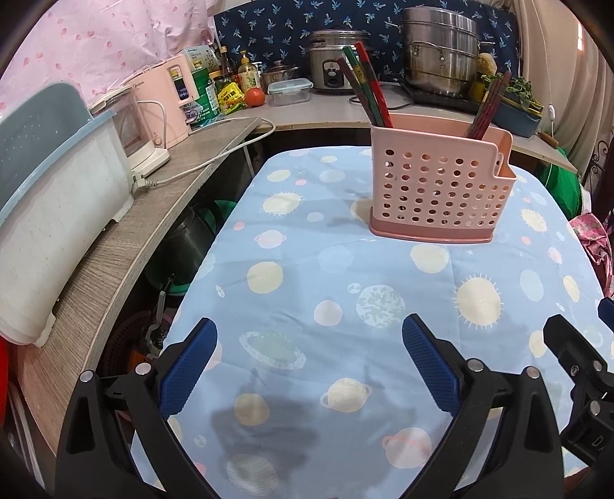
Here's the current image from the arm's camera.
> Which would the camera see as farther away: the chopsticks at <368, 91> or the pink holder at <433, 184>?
pink holder
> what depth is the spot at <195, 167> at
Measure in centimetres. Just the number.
37.0
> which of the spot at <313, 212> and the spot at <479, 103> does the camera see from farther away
spot at <479, 103>
